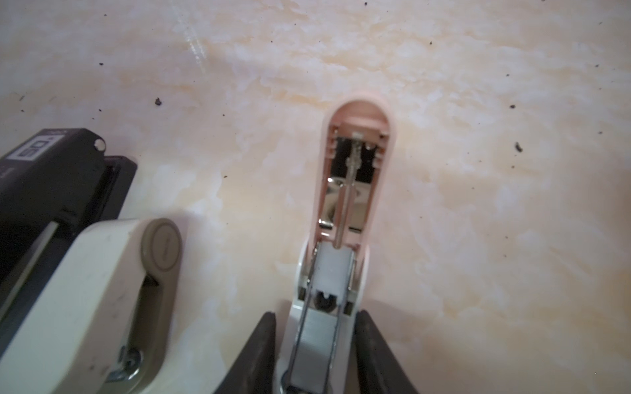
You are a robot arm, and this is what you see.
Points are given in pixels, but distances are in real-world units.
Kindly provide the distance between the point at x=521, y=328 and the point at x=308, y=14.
27.7 cm
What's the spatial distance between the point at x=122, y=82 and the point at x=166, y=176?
11.0 cm
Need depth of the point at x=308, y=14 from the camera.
22.5 cm
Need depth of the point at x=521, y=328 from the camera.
9.6 cm
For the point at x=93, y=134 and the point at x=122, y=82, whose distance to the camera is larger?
The point at x=122, y=82
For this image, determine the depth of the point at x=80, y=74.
18.9 cm
